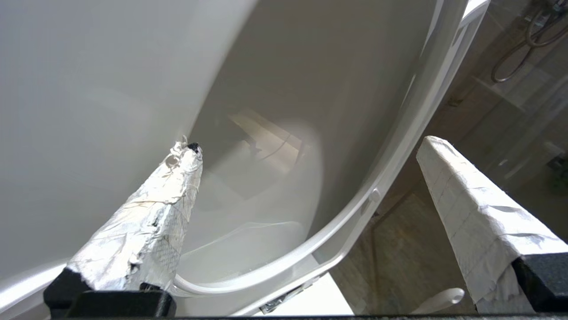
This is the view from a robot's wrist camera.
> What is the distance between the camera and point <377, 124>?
around 27.1 cm
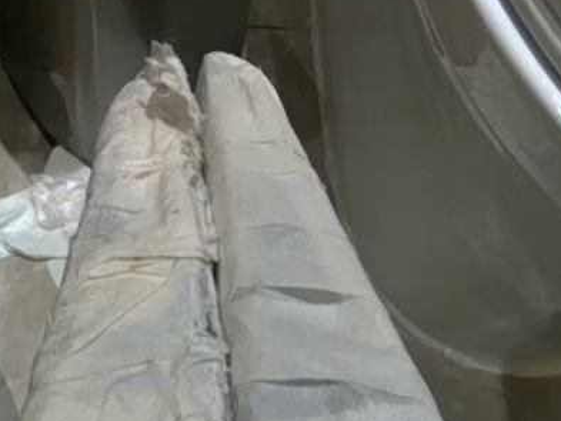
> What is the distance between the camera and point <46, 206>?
around 81.6 cm
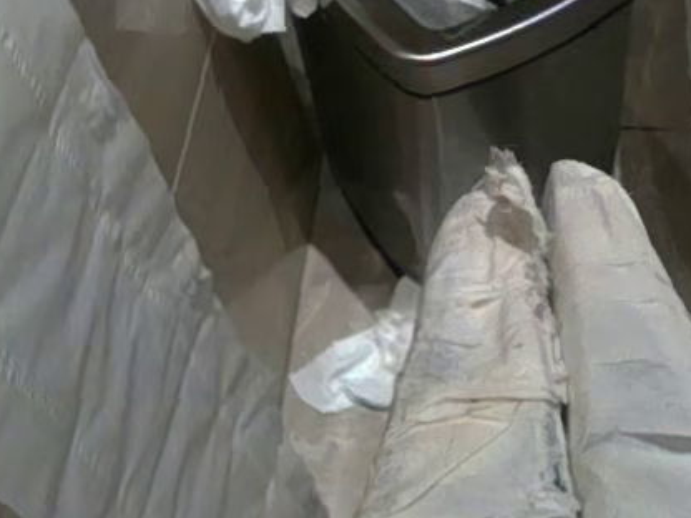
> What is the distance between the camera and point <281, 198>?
around 83.4 cm
